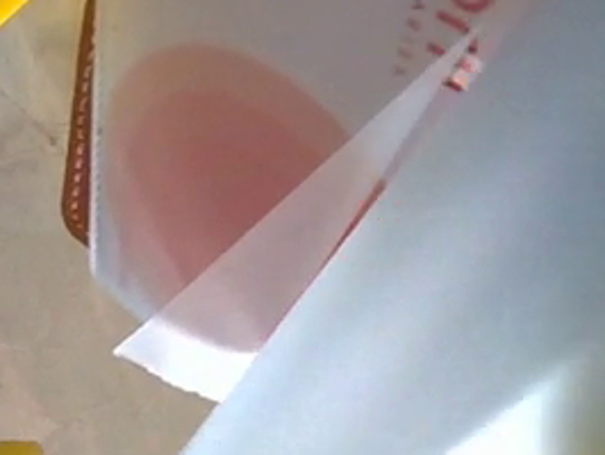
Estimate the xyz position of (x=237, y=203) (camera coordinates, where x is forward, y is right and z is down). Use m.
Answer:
(0.112, -0.008, -0.003)

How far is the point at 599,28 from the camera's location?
7.8 centimetres

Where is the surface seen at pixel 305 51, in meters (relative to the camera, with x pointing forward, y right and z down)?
(0.096, 0.000, -0.019)

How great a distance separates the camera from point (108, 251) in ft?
0.46

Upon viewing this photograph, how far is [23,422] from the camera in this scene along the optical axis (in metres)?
0.24

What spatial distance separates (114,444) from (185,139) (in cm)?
10.8

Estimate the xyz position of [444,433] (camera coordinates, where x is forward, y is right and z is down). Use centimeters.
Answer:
(10.0, 1.5, 2.2)

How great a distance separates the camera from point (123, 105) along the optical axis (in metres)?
0.12

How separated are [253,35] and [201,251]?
0.03m

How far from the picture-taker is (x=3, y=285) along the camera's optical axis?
0.682 feet

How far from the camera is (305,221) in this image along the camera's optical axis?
104 millimetres

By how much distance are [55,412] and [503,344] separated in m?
0.15

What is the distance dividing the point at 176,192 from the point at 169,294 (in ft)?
0.06

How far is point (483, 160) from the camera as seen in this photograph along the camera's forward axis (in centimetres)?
8.7

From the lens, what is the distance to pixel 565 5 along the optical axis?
78mm

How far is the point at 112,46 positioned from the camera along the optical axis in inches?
4.66
